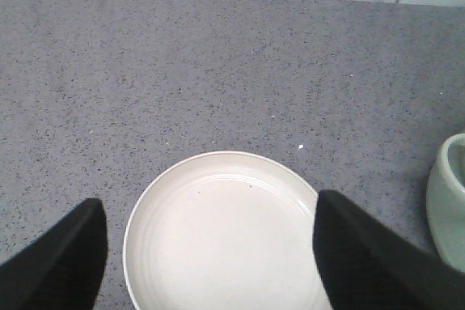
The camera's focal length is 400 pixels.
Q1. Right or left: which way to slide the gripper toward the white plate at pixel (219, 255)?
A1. The answer is right.

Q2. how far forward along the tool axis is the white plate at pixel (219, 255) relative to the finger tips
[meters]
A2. Around 0.199 meters forward.

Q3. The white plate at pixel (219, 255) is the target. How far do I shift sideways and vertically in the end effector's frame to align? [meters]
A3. The gripper should go 0.012 meters right and 0.180 meters down.

